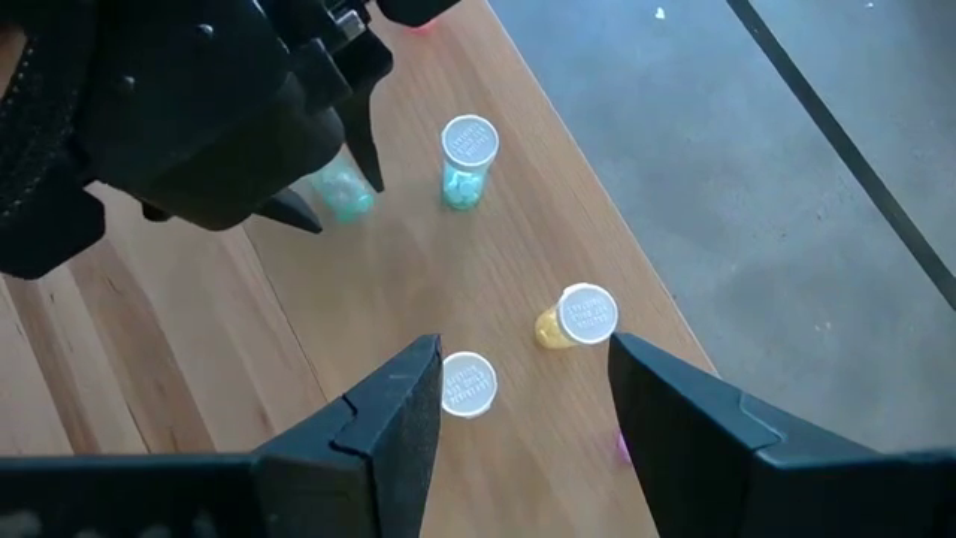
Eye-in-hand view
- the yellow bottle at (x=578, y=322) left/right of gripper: right
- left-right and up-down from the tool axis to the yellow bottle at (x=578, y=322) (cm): 2.9 right, 4.0 down
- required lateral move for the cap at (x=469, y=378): left
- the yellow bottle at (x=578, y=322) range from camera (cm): 21.1
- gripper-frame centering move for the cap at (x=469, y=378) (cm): 1.8 left, 5.6 down
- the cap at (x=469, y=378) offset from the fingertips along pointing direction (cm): 7.3
